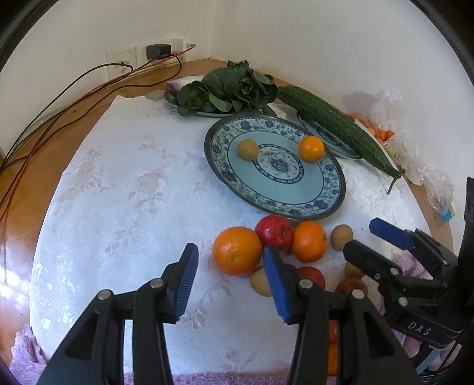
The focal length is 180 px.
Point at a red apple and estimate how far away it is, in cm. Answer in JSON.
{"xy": [274, 230], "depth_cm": 12.9}
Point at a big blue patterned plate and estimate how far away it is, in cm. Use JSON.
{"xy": [280, 183], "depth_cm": 18.8}
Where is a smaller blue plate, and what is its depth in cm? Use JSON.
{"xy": [338, 147], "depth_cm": 26.9}
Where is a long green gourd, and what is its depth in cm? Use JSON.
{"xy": [316, 110], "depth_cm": 25.5}
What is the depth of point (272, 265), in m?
0.092
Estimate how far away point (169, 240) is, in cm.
13.8
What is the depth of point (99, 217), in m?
0.135
